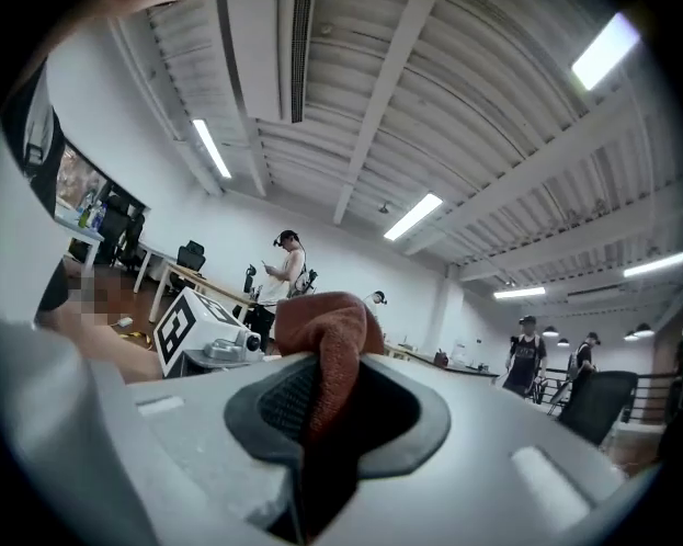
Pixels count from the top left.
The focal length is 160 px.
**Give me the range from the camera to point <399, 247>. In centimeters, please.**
That's 380.6 centimeters.

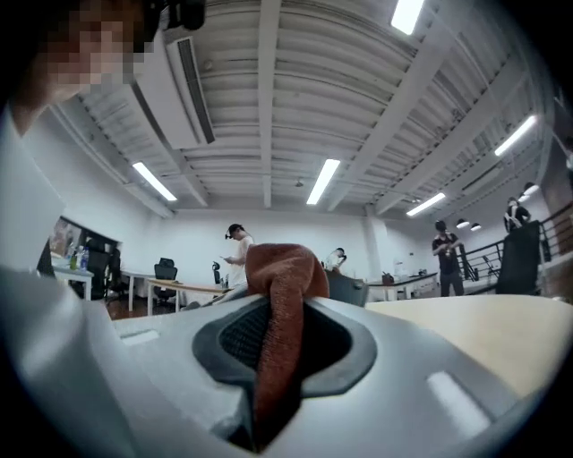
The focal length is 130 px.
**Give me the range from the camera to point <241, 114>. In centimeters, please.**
That's 158.7 centimeters.

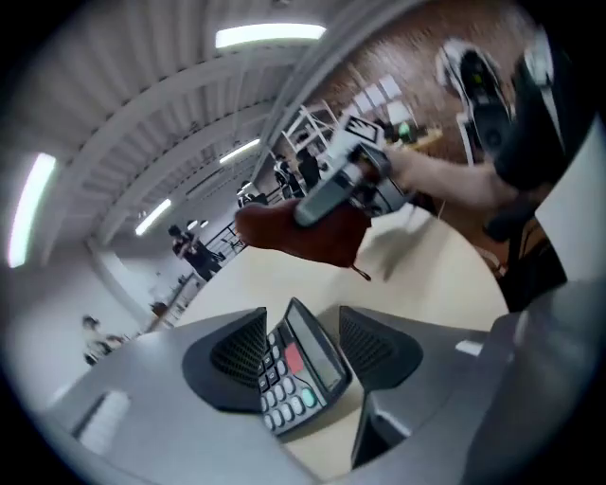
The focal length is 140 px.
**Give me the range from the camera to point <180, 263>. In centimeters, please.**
That's 437.7 centimeters.

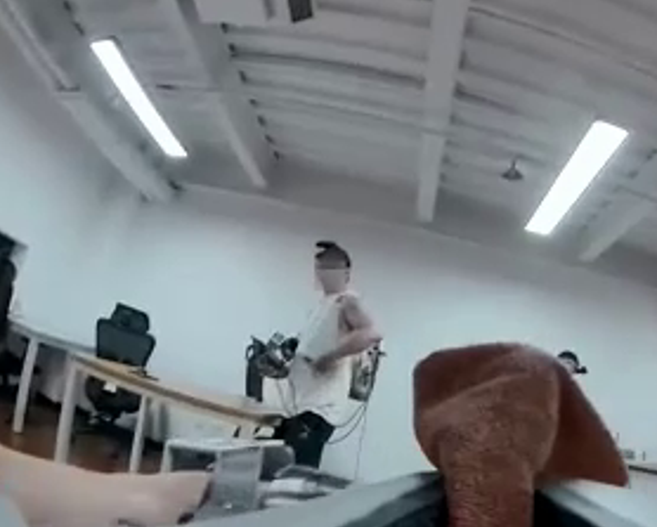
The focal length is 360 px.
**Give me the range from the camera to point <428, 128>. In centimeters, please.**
That's 248.1 centimeters.

